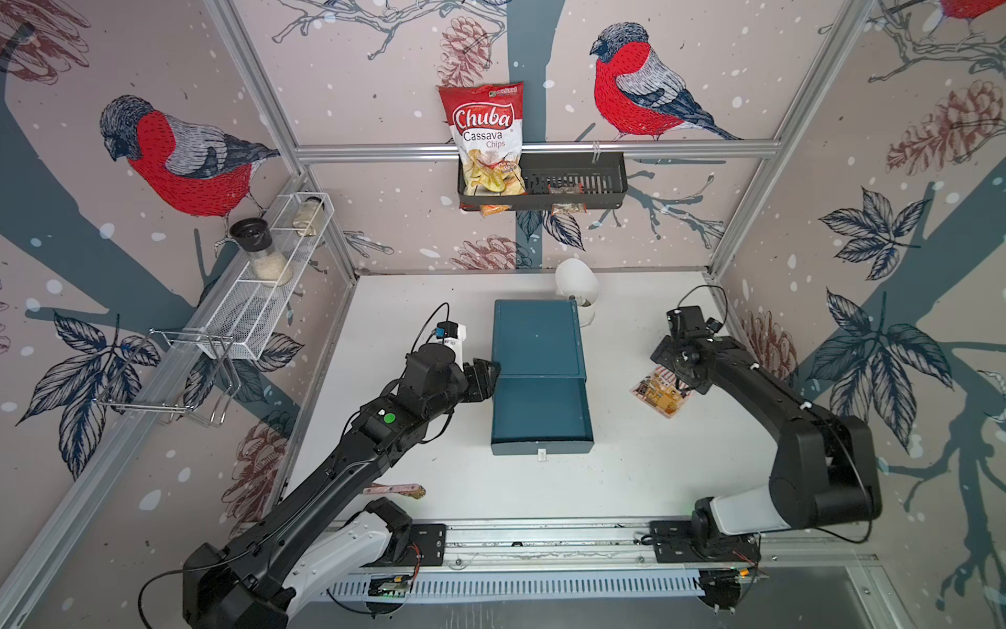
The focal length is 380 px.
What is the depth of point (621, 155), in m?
0.919
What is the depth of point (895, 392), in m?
0.688
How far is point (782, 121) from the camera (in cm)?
91.2
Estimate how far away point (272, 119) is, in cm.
86.0
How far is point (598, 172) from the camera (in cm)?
95.6
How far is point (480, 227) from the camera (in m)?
1.159
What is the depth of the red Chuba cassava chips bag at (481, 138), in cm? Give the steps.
Edges: (480, 83), (482, 194)
True span ≈ 23.3 cm
Span in pixels = sqrt((482 - 480)^2 + (194 - 83)^2) = 111 px
Distance = focal length * true span / span in pixels = 380 * 23.3 / 111 = 79.8 cm
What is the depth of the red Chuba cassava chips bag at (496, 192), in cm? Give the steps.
Edges: (465, 192), (526, 192)
True span ≈ 14.2 cm
Span in pixels = 526 - 465 = 61 px
Distance = focal length * true span / span in pixels = 380 * 14.2 / 61 = 88.5 cm
